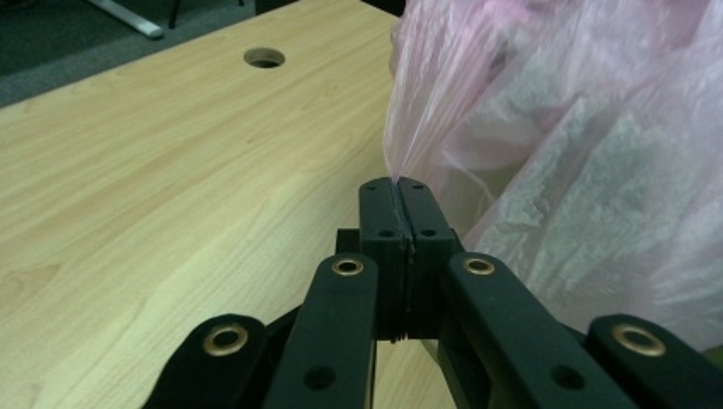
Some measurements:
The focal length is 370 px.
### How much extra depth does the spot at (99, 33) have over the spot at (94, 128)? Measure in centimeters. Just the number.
123.9

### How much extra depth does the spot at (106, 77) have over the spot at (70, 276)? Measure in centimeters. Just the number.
13.9

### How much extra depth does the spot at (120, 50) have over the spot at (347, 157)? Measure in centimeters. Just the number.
115.9

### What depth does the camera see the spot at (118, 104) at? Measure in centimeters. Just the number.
35.3

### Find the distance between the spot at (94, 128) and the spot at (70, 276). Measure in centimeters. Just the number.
15.4

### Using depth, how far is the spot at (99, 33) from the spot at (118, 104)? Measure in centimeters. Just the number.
163.3

